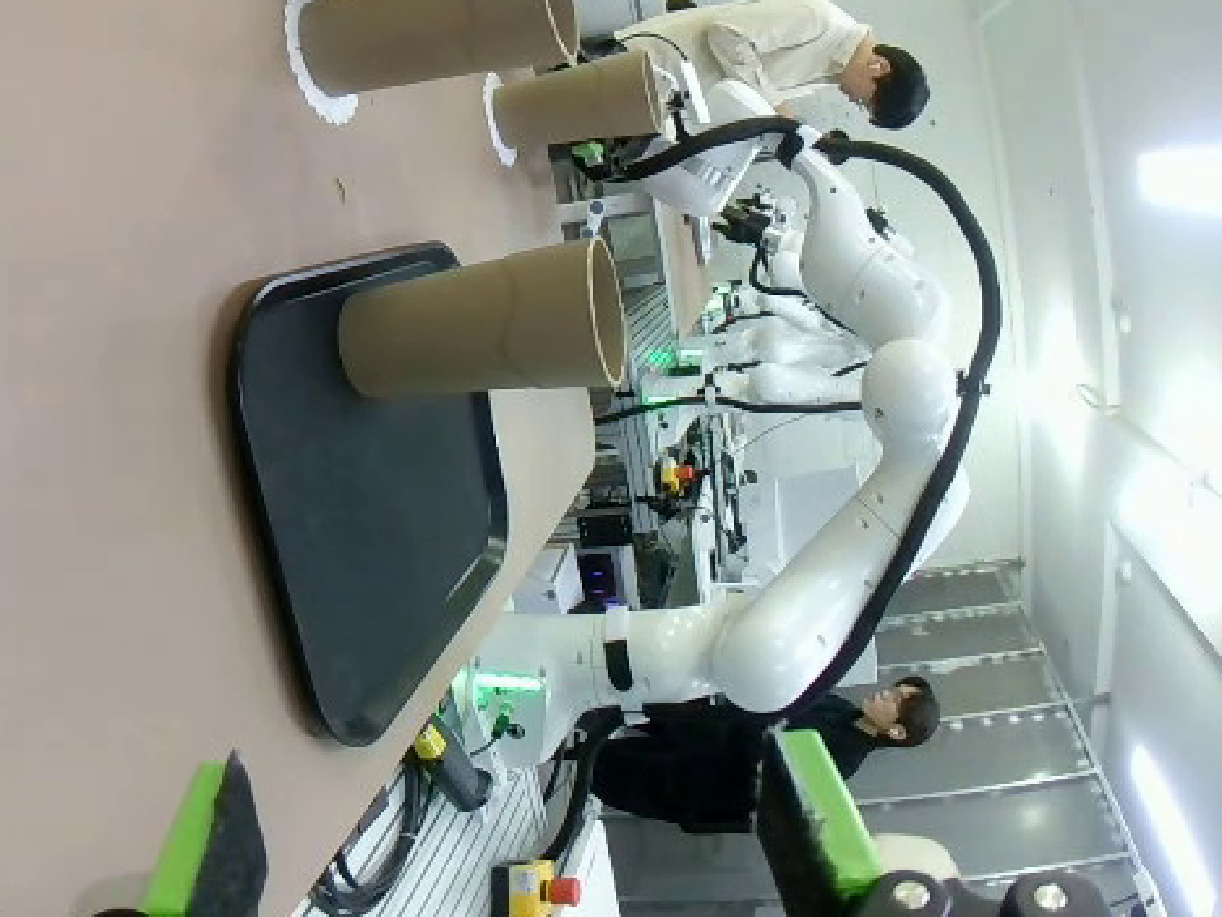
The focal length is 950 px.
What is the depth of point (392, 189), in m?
0.652
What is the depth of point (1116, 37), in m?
3.141
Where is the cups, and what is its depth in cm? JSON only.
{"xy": [481, 314], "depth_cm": 51.4}
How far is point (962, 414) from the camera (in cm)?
99.3
